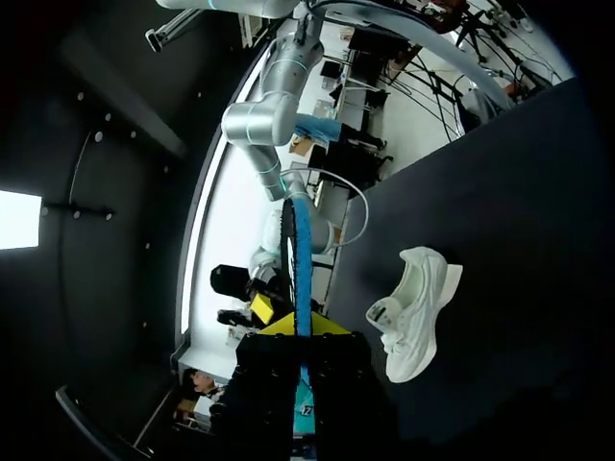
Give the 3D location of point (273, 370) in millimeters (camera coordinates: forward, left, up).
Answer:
(66, 13, -52)

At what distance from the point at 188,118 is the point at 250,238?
2448 mm

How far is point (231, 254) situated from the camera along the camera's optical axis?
3.22m

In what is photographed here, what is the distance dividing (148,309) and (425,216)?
4039 mm

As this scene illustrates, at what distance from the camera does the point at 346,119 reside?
3414mm

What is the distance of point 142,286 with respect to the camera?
2.54 metres

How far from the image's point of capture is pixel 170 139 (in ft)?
6.82

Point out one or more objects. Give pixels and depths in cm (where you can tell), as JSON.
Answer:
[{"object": "shoe", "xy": [413, 311], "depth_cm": 28.9}, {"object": "insole", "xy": [300, 250]}]

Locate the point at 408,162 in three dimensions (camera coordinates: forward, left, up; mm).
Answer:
(1849, -1086, 766)

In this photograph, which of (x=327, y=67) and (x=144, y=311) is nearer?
(x=144, y=311)

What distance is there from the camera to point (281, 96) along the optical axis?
418 millimetres

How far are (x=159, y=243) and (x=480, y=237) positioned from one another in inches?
144.75

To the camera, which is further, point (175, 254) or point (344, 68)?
point (344, 68)

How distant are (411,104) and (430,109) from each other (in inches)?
19.00

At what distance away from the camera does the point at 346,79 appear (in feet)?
9.36

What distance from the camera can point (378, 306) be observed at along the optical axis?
13.35 inches

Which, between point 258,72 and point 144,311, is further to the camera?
point 258,72

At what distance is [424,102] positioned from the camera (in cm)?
157.0
